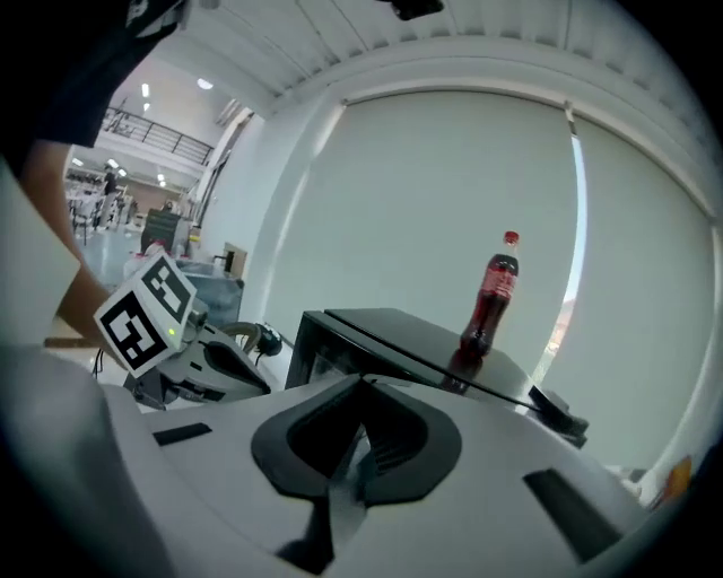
<question>Need to know the nearer one: the spot at (242, 174) or the spot at (331, 329). Tell me briefly.</question>
<answer>That would be the spot at (331, 329).</answer>
<question>Find the real distance, not the image one, between the spot at (430, 172) and the spot at (302, 145). Give it in centimetres. Tell me briefly.</question>
<answer>Around 97.7 centimetres.</answer>
<question>How far into the scene is the spot at (302, 145), counting from the camera? Give it in centimetres. Tell me briefly.</question>
<answer>About 100.2 centimetres from the camera.</answer>
<question>Tell me if the spot at (430, 172) is beyond 60 centimetres from the camera.</question>
<answer>yes</answer>
<question>Pick the farther one: the spot at (385, 286) or the spot at (216, 247). Tell me briefly.</question>
<answer>I think the spot at (216, 247).</answer>
<question>From where this photo was taken, how far away is the spot at (245, 264)? Give it in centimetres. Tell me briefly.</question>
<answer>Somewhere near 110.3 centimetres.</answer>
